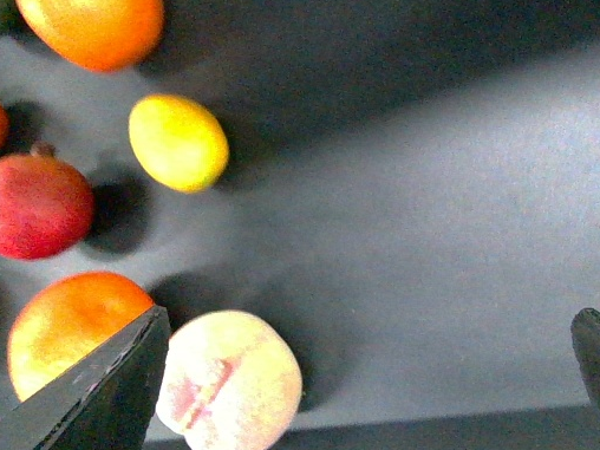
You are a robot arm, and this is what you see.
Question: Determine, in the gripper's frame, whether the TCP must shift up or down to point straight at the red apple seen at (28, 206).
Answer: down

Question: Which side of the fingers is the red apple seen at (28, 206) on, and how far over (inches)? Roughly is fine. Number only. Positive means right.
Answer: -9

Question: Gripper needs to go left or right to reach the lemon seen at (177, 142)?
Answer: left

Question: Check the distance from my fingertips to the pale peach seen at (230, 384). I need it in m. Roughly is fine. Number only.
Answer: 0.17

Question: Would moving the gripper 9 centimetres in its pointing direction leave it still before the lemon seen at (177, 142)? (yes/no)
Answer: Yes.

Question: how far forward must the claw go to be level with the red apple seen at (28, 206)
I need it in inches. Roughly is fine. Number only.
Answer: 8

